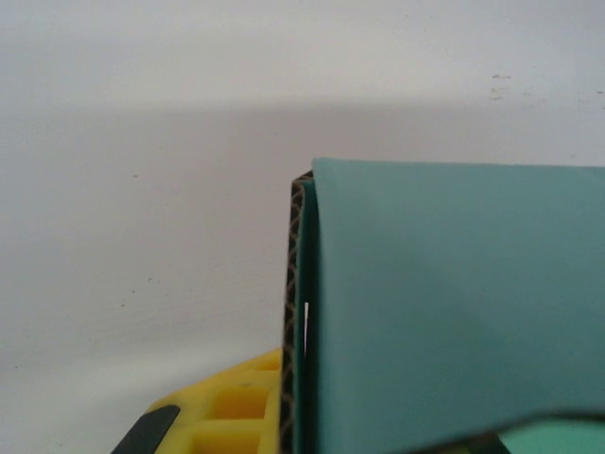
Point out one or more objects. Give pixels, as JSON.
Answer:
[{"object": "paper box", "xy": [454, 303]}]

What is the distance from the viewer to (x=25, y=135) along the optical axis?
22.1 centimetres

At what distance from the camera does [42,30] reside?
25.2 cm

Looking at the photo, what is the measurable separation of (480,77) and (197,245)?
0.982ft

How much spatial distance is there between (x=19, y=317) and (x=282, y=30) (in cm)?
27.2

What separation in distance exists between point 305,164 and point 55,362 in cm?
18.3

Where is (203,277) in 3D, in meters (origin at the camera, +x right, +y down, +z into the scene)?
(-0.055, 0.029, 0.211)

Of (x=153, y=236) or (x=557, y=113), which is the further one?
(x=557, y=113)

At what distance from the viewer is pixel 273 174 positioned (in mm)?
250

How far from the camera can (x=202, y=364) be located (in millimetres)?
193

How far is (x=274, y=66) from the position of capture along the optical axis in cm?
28.9

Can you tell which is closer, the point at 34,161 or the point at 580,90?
the point at 34,161

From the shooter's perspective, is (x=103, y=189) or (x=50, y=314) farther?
(x=103, y=189)

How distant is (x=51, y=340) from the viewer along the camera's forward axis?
182mm

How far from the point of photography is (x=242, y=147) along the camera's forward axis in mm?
253

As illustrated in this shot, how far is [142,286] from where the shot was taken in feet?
0.663

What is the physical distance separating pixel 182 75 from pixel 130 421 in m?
0.221

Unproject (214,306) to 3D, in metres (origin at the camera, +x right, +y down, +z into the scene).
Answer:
(-0.047, 0.044, 0.206)
